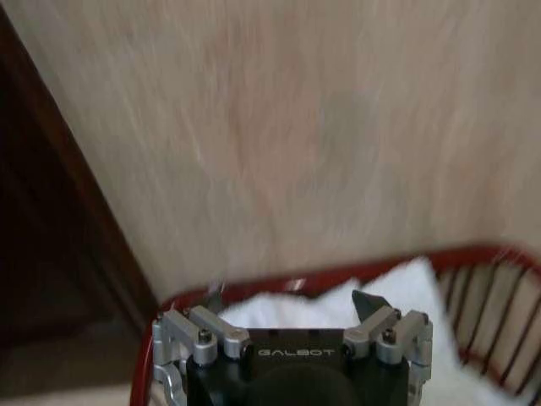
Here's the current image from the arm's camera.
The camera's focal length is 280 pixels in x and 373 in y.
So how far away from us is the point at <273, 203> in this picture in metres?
0.291

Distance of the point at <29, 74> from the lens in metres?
0.232

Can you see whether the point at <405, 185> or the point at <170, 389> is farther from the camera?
point at <405, 185>

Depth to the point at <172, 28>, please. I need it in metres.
0.220

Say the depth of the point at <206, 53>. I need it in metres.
0.228

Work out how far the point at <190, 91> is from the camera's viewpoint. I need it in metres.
0.243

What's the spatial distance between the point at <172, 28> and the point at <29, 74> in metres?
0.129

